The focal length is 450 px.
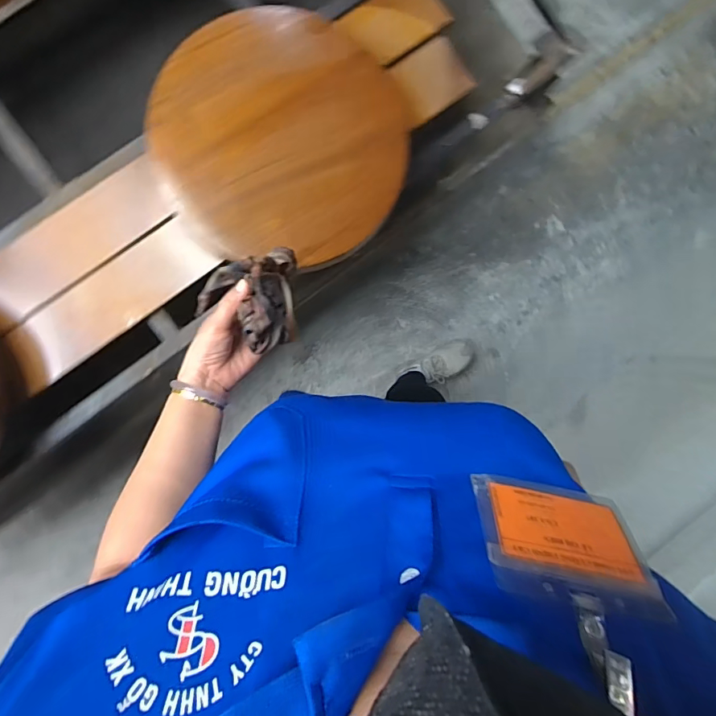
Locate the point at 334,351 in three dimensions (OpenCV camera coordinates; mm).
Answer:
(-80, -20, 1513)

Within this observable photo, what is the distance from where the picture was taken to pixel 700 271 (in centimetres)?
153.1

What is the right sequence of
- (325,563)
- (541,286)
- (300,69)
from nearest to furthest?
(325,563)
(300,69)
(541,286)

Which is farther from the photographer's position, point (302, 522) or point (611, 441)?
point (611, 441)

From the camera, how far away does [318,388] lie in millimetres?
1496

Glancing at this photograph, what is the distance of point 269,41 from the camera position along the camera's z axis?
2.377ft

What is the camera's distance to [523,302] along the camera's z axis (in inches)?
59.76

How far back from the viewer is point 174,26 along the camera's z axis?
94.0 centimetres

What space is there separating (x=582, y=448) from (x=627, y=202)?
2.922 ft

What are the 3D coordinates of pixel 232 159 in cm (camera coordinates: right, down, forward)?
(-20.9, -33.1, 74.7)

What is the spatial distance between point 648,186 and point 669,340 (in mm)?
537

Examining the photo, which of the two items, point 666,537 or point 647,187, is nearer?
point 666,537

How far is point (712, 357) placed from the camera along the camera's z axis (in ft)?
4.76

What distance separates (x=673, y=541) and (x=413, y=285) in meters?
0.97

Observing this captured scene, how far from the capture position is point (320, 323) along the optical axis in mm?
1500

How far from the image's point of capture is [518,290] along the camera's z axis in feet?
4.97

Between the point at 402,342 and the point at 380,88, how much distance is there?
0.88 metres

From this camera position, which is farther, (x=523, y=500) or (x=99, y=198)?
(x=99, y=198)

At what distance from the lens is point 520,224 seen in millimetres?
1550

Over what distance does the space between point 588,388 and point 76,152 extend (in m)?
1.60

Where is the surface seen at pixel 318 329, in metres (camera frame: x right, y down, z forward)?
(-0.131, -0.096, 1.501)

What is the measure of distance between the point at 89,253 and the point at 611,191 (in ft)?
5.40

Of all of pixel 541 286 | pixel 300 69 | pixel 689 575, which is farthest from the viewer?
pixel 541 286
